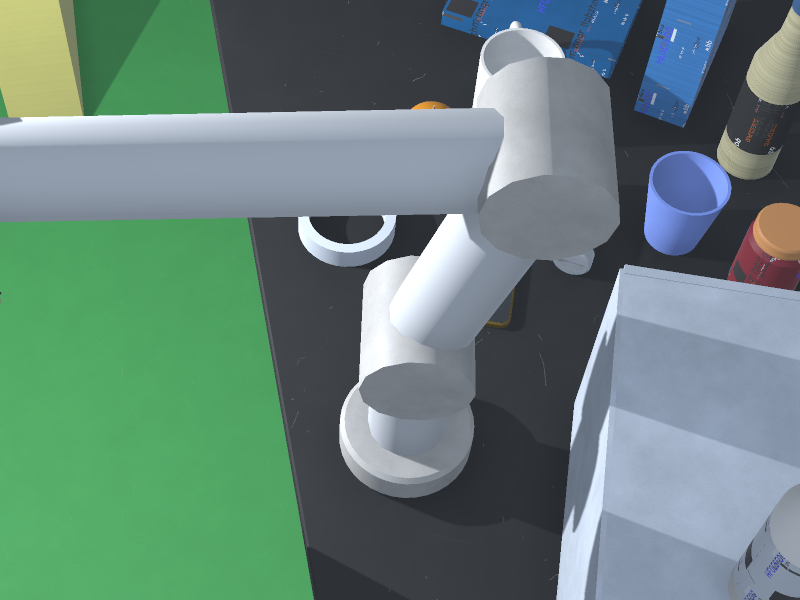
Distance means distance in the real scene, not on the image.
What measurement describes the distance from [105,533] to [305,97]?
0.855m

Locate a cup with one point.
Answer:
[685, 192]

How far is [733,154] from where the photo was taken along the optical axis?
1376 mm

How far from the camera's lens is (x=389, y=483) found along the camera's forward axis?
1.150m

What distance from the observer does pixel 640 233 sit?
1347 millimetres

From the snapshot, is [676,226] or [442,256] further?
[676,226]

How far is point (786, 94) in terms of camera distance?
1285 millimetres

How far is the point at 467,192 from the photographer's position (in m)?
0.850

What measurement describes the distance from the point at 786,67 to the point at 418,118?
55.3cm

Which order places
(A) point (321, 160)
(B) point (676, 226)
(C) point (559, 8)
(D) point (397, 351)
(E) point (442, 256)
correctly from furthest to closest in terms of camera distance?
1. (C) point (559, 8)
2. (B) point (676, 226)
3. (D) point (397, 351)
4. (E) point (442, 256)
5. (A) point (321, 160)

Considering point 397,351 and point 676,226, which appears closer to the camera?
point 397,351

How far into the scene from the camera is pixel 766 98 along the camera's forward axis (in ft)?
4.253

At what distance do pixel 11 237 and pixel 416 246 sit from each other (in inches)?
45.36

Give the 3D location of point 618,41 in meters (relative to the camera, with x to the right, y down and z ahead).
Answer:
(0.237, -0.281, 1.462)

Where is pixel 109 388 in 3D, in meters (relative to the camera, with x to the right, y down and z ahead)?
(-0.456, 0.139, 2.112)

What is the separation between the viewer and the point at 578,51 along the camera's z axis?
57.09 inches

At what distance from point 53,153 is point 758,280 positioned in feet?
2.284

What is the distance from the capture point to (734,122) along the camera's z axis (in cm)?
135.3
